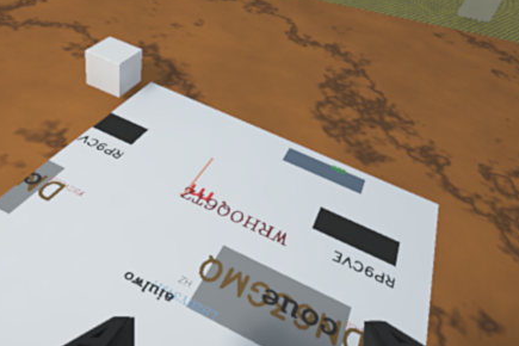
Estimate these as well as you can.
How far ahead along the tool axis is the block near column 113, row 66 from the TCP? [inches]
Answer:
5.9 inches
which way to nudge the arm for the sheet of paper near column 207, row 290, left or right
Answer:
Left
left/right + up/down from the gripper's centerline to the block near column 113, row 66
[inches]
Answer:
Left 3.4 inches, up 3.9 inches
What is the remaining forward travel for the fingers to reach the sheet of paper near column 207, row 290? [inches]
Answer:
2.5 inches
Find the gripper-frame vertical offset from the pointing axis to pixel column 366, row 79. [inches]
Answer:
Up 4.0 inches
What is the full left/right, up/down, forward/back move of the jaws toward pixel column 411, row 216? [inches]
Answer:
Right 3.8 inches, up 0.3 inches, forward 5.1 inches
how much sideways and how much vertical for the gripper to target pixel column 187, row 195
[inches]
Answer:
Left 1.3 inches, up 1.0 inches
